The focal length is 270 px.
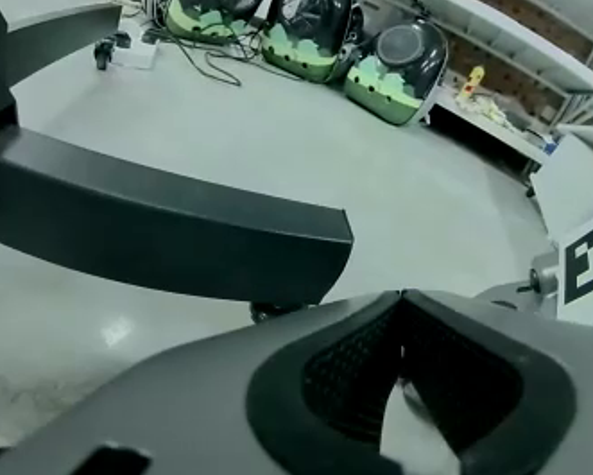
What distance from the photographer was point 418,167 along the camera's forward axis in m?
0.60

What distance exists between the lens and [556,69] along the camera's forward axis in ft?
2.25

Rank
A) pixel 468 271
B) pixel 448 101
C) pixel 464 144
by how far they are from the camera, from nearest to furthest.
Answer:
pixel 468 271 < pixel 448 101 < pixel 464 144

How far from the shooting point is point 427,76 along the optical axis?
714 millimetres

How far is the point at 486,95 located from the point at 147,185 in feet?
5.49

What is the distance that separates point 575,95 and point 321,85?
1.48 metres

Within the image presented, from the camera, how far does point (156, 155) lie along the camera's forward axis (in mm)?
321

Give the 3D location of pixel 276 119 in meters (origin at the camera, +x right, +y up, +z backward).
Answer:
(-0.050, 0.233, -0.528)

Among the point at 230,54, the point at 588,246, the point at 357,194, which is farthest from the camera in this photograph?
the point at 230,54

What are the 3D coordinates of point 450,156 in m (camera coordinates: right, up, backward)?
(0.527, 0.268, -0.807)

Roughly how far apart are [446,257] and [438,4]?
4.264 feet

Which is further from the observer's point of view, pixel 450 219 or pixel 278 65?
pixel 278 65

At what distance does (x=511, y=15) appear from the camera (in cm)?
89.9

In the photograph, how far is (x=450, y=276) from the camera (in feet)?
1.02

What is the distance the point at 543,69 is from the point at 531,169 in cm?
58.0

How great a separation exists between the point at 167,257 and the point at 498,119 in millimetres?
1262

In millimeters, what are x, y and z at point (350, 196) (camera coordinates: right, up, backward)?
(76, 59, -392)

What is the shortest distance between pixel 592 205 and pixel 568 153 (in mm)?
297

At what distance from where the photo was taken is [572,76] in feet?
2.07

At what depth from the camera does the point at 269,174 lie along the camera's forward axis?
37.0 cm

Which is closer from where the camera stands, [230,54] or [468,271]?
[468,271]

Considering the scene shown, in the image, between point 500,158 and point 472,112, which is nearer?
point 472,112

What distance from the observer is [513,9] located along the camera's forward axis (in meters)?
0.87
